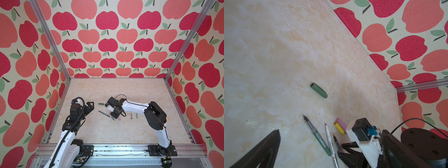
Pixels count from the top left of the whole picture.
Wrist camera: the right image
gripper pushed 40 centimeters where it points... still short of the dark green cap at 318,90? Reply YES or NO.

NO.

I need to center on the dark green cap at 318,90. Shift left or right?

That's left.

